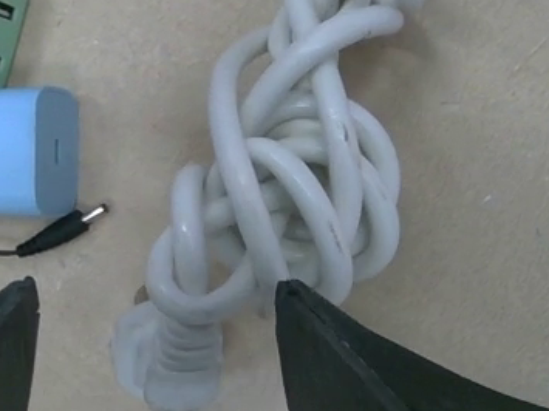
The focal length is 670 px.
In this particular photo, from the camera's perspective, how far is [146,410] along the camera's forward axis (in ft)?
0.732

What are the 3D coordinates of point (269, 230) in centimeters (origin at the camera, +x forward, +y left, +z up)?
(16.3, 0.2, -0.6)

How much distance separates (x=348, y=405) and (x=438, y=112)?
0.124 metres

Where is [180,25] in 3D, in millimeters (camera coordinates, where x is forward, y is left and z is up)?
(215, 31, 59)

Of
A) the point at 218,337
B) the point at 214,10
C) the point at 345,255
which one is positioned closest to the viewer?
the point at 345,255

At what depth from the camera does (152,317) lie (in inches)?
7.56

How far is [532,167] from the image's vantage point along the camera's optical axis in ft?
0.645

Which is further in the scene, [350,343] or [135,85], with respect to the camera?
[135,85]

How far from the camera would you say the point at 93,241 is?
225mm

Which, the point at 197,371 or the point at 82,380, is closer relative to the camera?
the point at 197,371

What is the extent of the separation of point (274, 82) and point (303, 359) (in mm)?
73

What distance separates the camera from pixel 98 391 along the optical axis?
0.743 feet

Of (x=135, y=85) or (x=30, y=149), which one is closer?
(x=30, y=149)

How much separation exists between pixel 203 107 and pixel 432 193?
7.4 cm

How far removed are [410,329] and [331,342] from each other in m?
0.104

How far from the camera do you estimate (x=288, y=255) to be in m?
0.172

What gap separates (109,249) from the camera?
0.224 metres

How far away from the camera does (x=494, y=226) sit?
7.84 inches

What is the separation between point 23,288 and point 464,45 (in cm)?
13.9

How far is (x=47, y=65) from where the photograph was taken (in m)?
0.226

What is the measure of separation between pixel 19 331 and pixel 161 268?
53 mm

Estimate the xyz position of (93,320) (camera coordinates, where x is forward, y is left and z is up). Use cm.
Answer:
(22.6, 6.2, -4.0)

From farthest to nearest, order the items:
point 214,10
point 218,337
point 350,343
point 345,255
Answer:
point 214,10
point 218,337
point 345,255
point 350,343
